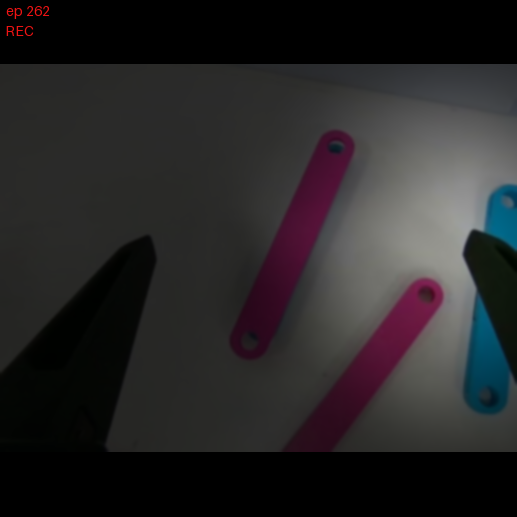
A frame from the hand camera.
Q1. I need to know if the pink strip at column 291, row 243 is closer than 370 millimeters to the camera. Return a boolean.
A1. True

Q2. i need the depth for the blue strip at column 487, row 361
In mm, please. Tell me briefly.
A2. Estimated at 190 millimeters.

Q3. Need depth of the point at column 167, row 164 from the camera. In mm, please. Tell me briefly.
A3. Approximately 241 millimeters.

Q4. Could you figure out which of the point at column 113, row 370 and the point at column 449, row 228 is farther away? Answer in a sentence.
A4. The point at column 449, row 228 is further.

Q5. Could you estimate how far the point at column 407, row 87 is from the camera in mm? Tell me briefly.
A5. 226 millimeters from the camera.

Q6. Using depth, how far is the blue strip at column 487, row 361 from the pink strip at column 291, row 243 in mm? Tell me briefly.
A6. ~112 millimeters

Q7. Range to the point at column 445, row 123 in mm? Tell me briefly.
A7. Around 224 millimeters.

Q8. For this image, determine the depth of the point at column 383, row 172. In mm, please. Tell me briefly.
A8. Estimated at 224 millimeters.

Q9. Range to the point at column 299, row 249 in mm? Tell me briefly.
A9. Approximately 208 millimeters.

